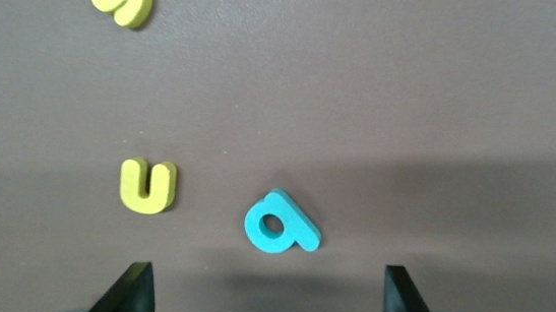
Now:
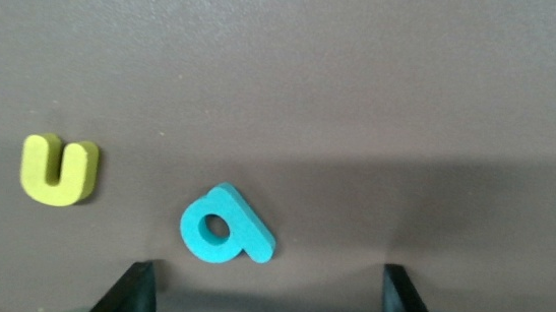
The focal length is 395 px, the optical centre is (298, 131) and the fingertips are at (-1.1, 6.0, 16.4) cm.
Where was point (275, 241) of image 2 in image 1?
[321, 233]
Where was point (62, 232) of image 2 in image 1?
[152, 234]
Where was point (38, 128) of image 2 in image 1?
[129, 154]
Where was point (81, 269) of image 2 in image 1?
[168, 263]
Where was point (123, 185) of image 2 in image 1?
[197, 195]
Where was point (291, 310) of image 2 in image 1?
[336, 289]
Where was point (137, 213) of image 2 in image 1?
[209, 216]
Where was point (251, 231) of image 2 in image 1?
[300, 226]
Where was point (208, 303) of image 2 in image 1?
[269, 285]
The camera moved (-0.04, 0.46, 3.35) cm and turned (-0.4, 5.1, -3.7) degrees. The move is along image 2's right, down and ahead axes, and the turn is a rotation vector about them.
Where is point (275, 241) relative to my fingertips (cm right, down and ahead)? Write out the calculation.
Same point in image 1: (321, 233)
Lens distortion: small
Without the rotation = (321, 233) rotated by (0.4, -5.1, 3.7) degrees = (279, 230)
Shift in y = 230 − 241 = -11 px
Pixels from centre = 230 − 131 = 99 px
Depth = (focal length × move down − pixels from centre × move ahead) ÷ shift = (395 × 0.46 − 99 × 3.35) ÷ (-11) = (181.7 − 331.65) ÷ (-11) = -149.95 ÷ (-11) = 13.6 cm
Right of the camera = (x − centre x) × depth ÷ focal length = (275 − 298) × 13.6 ÷ 395 = -0.8 cm
Down from the camera = (y − centre y) × depth ÷ focal length = (241 − 131) × 13.6 ÷ 395 = 3.8 cm
Offset = (right, down, depth) − fingertips = (-0.8, 3.8, 13.6) − (-1.1, 6.0, 16.4) = (0.3, -2.2, -2.8) cm
Would the fingertips close on that exact spot? no
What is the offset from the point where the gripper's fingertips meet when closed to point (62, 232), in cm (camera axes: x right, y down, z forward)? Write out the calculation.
Same point in image 1: (152, 234)
Lens distortion: small
Without the rotation = (152, 234) rotated by (0.4, -5.1, 3.7) degrees = (104, 224)
Shift in x = 104 − 62 = 42 px
Pixels from centre = 104 − 298 = -194 px
Depth = (focal length × move right − pixels from centre × move ahead) ÷ shift = (395 × (-0.04) − (-194) × 3.35) ÷ 42 = (-15.8 − (-649.9)) ÷ 42 = 634.1 ÷ 42 = 15.1 cm
Right of the camera = (x − centre x) × depth ÷ focal length = (62 − 298) × 15.1 ÷ 395 = -9.0 cm
Down from the camera = (y − centre y) × depth ÷ focal length = (232 − 131) × 15.1 ÷ 395 = 3.9 cm
Offset = (right, down, depth) − fingertips = (-9.0, 3.9, 15.1) − (-1.1, 6.0, 16.4) = (-7.9, -2.1, -1.3) cm
Would the fingertips close on that exact spot? no
